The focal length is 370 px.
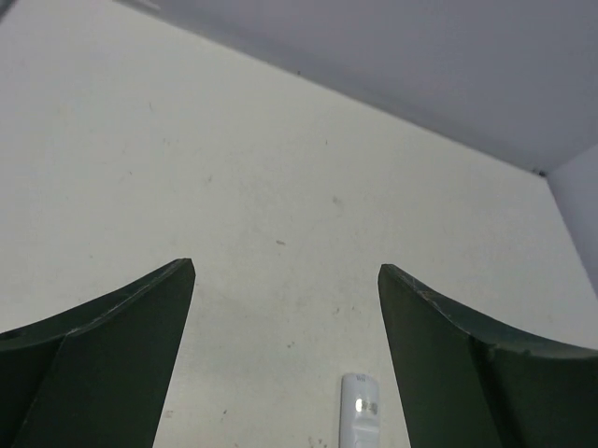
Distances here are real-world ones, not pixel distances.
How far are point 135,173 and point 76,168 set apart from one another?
0.203ft

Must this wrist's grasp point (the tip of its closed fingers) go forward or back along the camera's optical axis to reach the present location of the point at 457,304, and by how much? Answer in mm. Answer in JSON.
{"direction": "back", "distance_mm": 52}

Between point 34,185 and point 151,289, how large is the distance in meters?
0.365

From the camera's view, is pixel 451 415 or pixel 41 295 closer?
pixel 451 415

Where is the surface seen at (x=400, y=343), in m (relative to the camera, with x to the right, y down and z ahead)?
(0.034, 0.038, 0.120)

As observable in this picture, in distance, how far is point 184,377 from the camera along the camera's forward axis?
0.359 meters

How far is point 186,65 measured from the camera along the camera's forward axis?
562 mm

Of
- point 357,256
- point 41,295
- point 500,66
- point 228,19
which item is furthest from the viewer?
point 500,66

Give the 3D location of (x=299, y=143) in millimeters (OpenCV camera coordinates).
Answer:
(4, -136, 588)

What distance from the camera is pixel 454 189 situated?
2.348 feet

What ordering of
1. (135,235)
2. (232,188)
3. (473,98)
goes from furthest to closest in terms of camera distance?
(473,98) > (232,188) > (135,235)

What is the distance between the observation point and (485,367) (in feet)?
0.215

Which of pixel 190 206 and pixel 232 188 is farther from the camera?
pixel 232 188

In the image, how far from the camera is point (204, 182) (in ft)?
1.562

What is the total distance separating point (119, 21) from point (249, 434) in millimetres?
592

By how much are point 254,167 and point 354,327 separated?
0.257 m

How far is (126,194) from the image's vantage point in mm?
423

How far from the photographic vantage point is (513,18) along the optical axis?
0.597m

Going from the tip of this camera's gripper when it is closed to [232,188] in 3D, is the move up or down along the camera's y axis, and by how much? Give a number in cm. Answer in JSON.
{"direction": "up", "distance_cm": 7.1}

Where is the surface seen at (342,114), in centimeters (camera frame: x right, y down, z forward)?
(8.3, -20.9, 67.4)

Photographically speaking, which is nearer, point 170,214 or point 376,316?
point 170,214

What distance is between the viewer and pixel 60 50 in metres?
0.477

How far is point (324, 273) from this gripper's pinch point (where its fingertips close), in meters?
0.345

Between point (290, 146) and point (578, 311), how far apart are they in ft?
2.094

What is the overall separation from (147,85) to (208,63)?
12.0cm

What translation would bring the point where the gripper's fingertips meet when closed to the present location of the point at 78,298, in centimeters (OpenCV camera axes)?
(-20.6, 5.1, 20.3)

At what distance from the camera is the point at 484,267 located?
2.100ft
